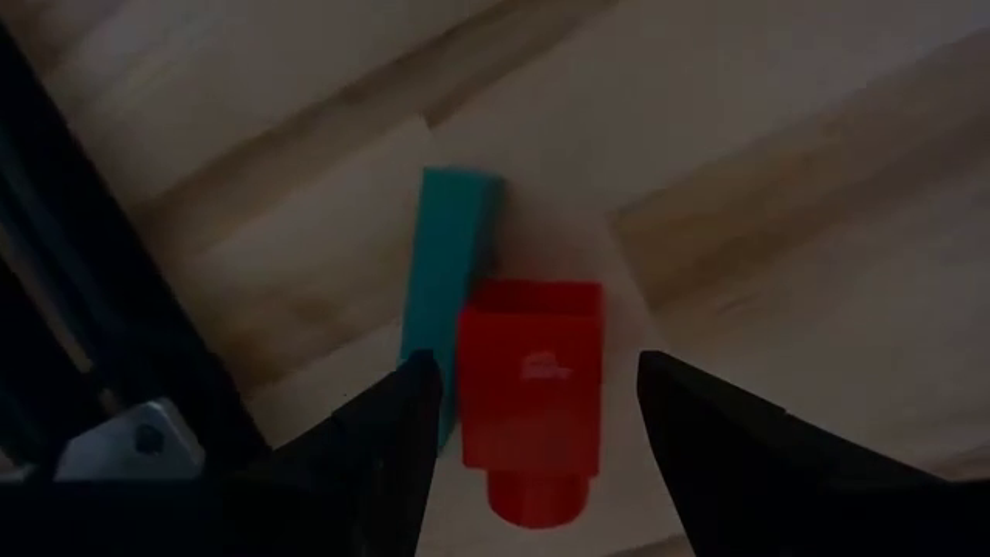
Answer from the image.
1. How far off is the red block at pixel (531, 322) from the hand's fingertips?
1.2 centimetres
